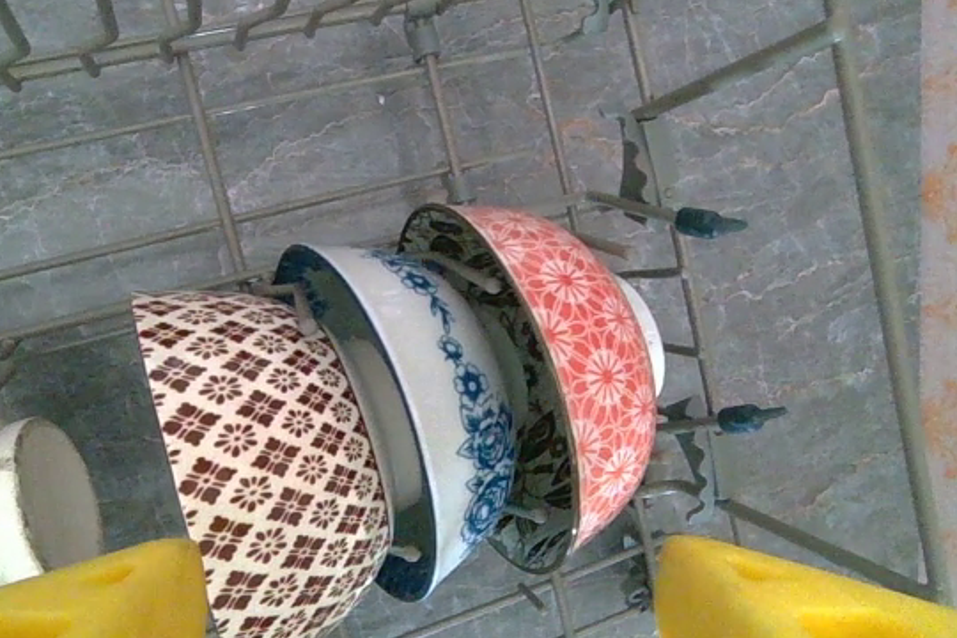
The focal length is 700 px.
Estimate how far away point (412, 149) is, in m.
0.302
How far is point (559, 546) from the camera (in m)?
0.192
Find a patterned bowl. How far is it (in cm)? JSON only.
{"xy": [560, 307], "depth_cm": 17.2}
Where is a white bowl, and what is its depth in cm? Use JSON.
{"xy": [380, 298], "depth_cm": 18.2}
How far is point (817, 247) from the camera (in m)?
0.355
